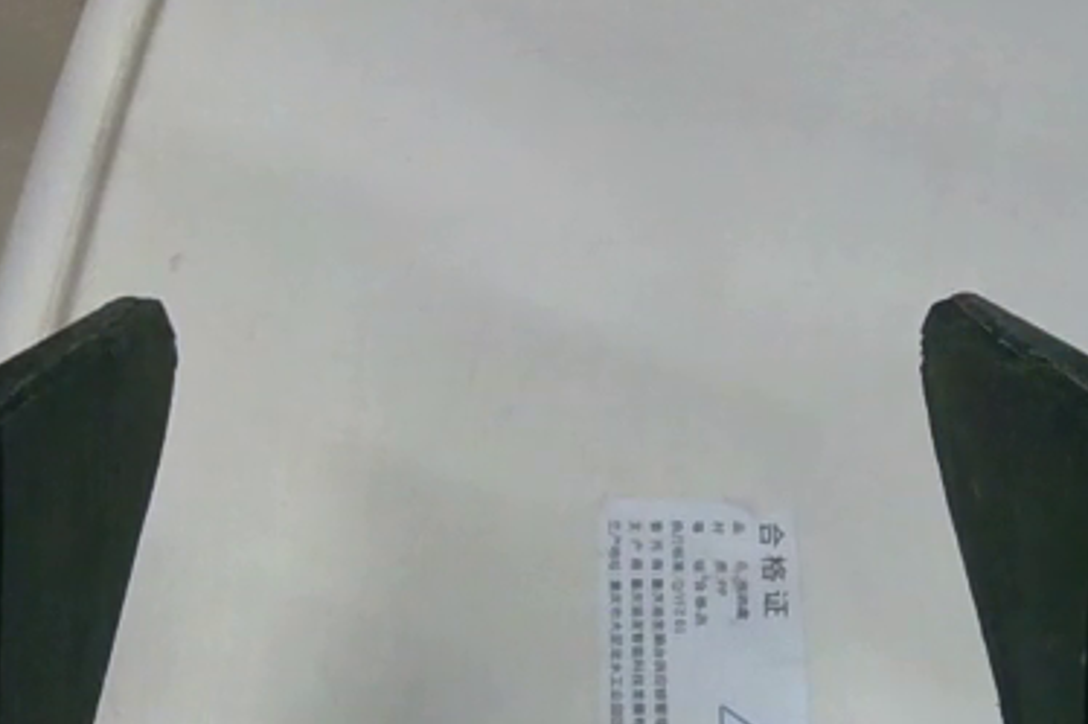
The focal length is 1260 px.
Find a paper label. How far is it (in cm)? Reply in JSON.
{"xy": [705, 661], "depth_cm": 18.9}
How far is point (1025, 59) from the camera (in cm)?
23.2
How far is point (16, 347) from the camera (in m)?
0.201
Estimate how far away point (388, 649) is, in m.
0.187
